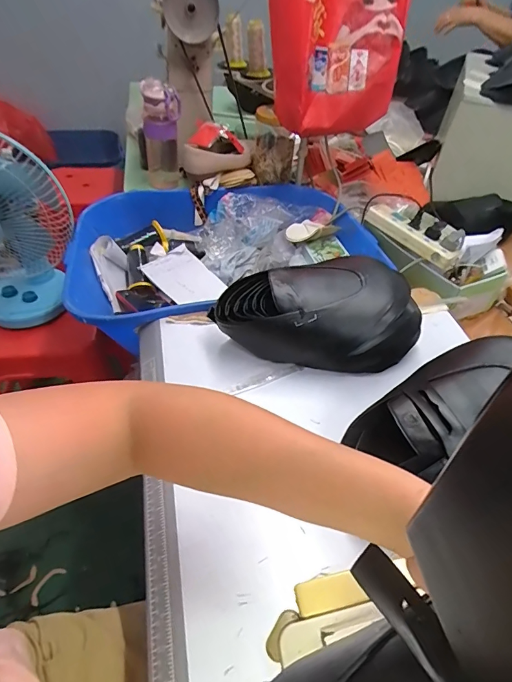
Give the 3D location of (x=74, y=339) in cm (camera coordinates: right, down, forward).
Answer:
(-46.7, -0.4, 104.8)

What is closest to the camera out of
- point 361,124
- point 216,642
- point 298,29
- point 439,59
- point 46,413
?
point 46,413

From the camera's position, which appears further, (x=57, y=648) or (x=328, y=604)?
(x=57, y=648)

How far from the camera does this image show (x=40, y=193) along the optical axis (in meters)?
0.770

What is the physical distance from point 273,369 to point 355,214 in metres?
0.559

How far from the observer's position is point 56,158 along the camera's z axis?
82.63 inches

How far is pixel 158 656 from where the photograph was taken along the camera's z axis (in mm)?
369

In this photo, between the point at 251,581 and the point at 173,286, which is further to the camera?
the point at 173,286

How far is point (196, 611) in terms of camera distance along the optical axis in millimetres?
383

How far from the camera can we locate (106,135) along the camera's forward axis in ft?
7.752

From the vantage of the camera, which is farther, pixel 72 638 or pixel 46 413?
pixel 72 638

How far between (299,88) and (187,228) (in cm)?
41.0

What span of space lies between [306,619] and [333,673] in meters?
0.146

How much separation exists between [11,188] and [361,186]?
30.58 inches

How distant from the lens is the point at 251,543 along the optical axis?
1.402 feet

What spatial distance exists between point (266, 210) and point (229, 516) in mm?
742

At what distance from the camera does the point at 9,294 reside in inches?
41.17

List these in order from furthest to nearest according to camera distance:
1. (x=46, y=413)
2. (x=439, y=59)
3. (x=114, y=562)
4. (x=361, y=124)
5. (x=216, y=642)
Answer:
(x=439, y=59) > (x=114, y=562) > (x=361, y=124) > (x=216, y=642) > (x=46, y=413)

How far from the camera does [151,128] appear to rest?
35.68 inches

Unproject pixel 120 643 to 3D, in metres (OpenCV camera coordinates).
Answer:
(-0.154, 0.344, 0.462)

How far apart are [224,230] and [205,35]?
0.404 metres

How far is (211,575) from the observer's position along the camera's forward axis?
40.4 cm

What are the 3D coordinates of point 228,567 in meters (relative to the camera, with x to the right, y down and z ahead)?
(-0.028, 0.229, 0.411)
